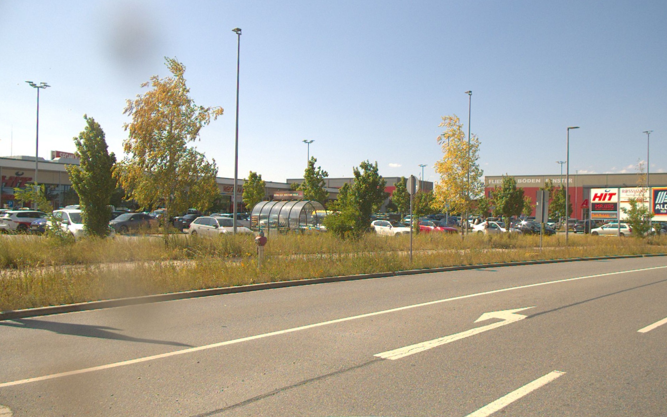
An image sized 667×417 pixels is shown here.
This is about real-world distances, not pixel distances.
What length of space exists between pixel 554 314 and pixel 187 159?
1438cm

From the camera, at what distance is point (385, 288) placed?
12.2 metres

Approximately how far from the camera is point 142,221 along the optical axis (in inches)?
1594

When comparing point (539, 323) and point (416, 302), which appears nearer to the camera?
point (539, 323)

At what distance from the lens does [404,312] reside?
8.94 metres

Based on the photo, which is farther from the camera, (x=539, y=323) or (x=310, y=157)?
(x=310, y=157)

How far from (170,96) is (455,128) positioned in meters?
18.5

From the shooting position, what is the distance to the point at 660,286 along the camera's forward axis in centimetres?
1281

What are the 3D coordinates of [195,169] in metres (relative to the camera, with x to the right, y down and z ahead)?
(-4.59, -1.25, 19.29)

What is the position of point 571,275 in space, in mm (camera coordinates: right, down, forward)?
(6352, 1700, 15323)

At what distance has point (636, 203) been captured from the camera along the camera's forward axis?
42.6m

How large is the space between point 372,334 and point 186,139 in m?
14.8

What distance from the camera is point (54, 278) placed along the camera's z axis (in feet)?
35.7

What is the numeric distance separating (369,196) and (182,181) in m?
17.2

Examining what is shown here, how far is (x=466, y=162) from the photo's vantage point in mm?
31372

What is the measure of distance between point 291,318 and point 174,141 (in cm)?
1202

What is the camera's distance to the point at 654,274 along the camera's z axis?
51.6 feet

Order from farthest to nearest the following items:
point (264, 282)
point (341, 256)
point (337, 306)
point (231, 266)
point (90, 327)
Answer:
point (341, 256) → point (231, 266) → point (264, 282) → point (337, 306) → point (90, 327)

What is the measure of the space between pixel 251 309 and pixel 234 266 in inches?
194

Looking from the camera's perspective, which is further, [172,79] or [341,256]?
[172,79]

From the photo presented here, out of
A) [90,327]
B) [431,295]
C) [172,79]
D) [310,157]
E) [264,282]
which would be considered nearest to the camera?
[90,327]

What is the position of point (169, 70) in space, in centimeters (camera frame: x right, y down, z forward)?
(-558, -448, 1966)

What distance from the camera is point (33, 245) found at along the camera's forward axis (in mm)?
15014
